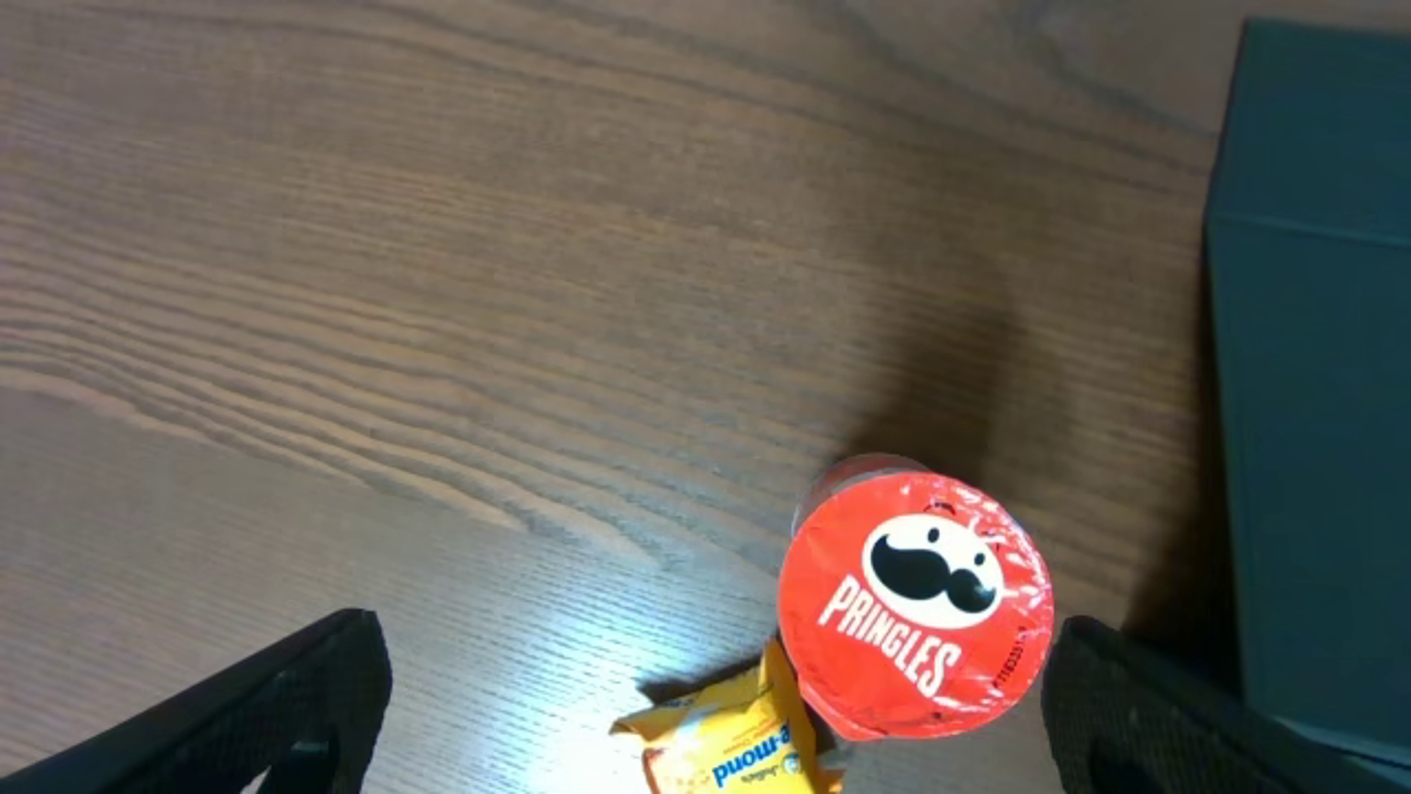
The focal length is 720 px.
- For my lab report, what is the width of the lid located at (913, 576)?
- 6.9 cm
